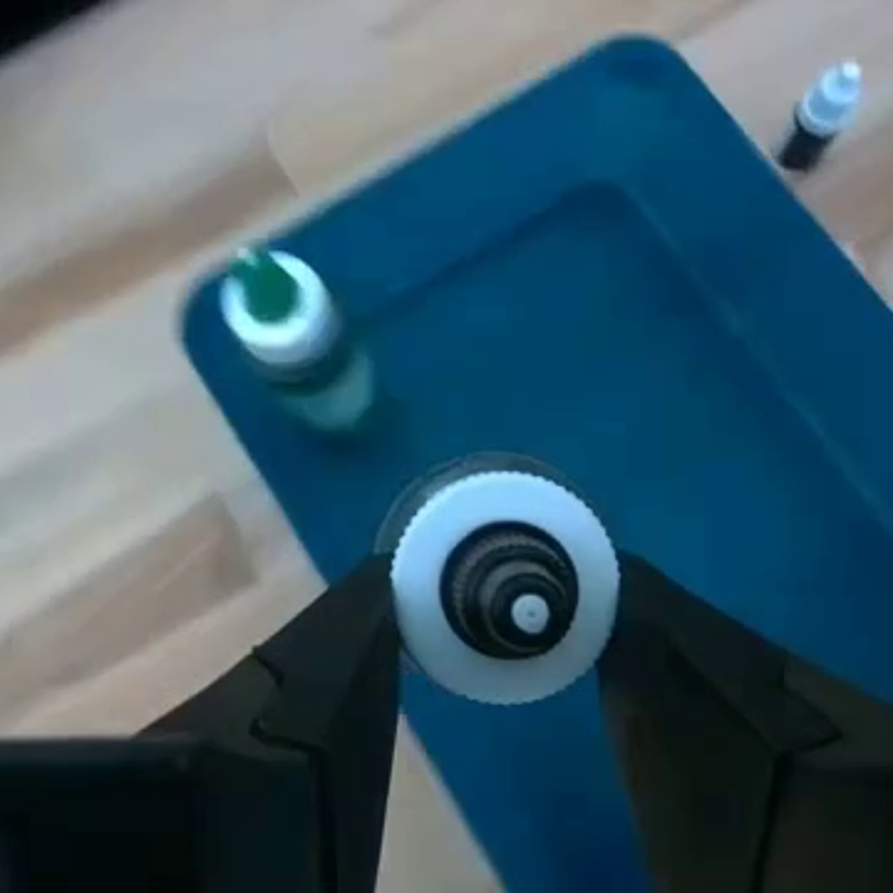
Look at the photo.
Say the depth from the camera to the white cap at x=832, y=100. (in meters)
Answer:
The estimated depth of the white cap at x=832, y=100 from the camera is 0.285 m.
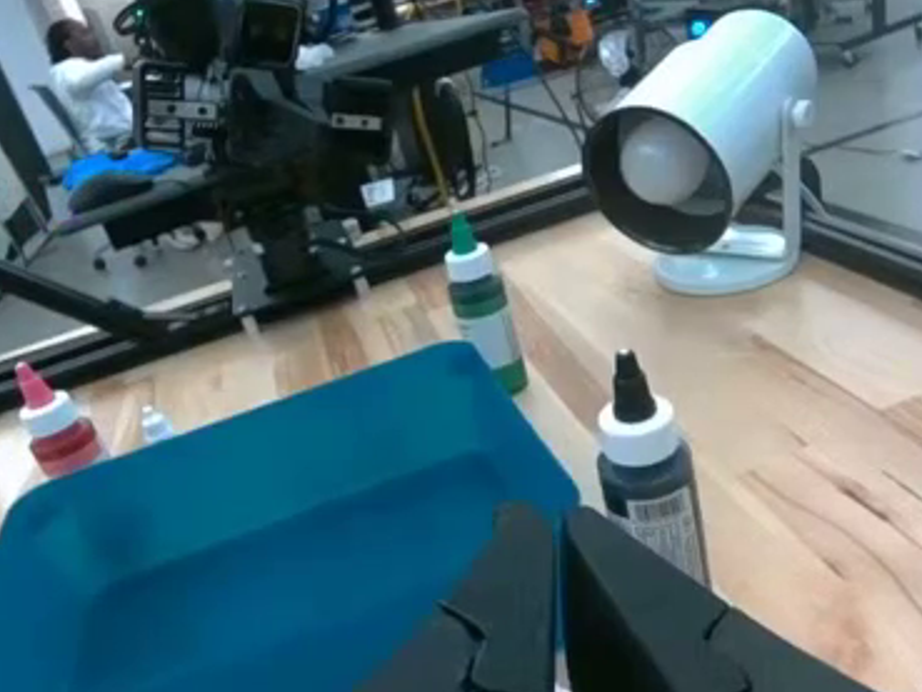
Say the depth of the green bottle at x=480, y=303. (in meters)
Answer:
The estimated depth of the green bottle at x=480, y=303 from the camera is 0.489 m.
